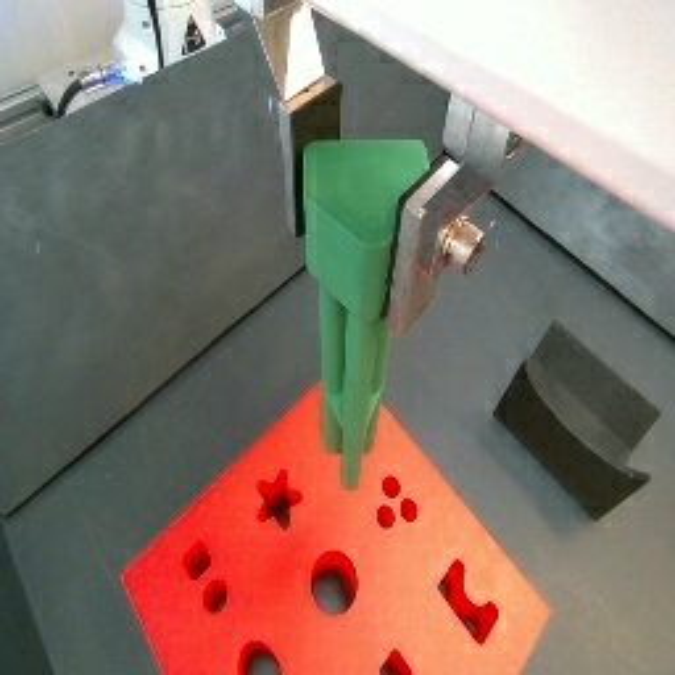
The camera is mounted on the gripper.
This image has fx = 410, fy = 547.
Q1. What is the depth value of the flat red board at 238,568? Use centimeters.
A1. 30.9 centimeters.

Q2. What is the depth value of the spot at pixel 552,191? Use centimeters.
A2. 54.4 centimeters.

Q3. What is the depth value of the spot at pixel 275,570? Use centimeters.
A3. 31.0 centimeters.

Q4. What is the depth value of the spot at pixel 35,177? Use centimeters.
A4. 29.4 centimeters.

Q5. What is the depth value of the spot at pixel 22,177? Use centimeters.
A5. 28.8 centimeters.

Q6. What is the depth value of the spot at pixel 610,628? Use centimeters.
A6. 34.8 centimeters.

